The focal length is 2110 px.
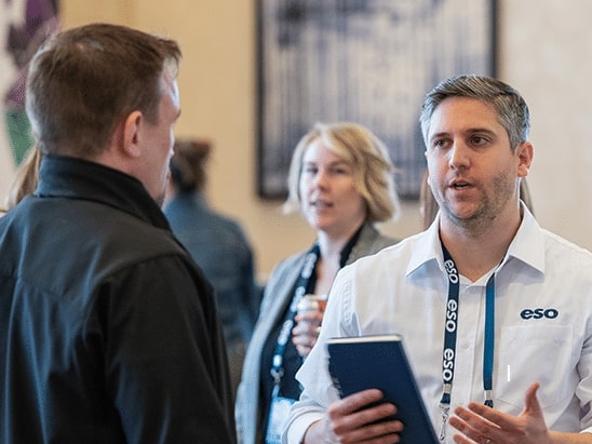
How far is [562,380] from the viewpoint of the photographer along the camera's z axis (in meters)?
4.30

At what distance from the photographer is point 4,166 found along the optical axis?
465 inches

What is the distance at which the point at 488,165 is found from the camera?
4530mm

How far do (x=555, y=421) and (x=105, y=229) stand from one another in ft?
3.98

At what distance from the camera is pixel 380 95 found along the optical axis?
38.7ft

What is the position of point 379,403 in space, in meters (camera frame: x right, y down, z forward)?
(0.16, 0.34, 3.97)

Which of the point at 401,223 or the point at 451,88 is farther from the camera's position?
the point at 401,223

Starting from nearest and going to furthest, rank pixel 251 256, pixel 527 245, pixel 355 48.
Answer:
pixel 527 245 < pixel 251 256 < pixel 355 48

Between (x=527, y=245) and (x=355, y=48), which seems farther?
(x=355, y=48)

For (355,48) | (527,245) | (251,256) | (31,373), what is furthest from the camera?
(355,48)

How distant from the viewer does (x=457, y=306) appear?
14.7 feet

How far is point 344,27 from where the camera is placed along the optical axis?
11.9 metres

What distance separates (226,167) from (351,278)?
7.67 meters

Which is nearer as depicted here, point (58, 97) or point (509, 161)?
point (58, 97)

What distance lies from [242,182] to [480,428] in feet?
28.0

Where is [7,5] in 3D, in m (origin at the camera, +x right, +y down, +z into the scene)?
(-1.62, -1.21, 11.87)

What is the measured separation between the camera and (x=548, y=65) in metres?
11.1

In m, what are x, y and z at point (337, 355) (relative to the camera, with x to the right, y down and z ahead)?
(0.08, 0.24, 3.86)

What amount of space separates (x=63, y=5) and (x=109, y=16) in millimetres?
475

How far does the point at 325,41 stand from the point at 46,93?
8368mm

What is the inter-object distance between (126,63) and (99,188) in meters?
0.23

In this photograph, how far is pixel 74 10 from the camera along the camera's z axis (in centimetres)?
1238

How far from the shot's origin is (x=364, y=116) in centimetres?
1186
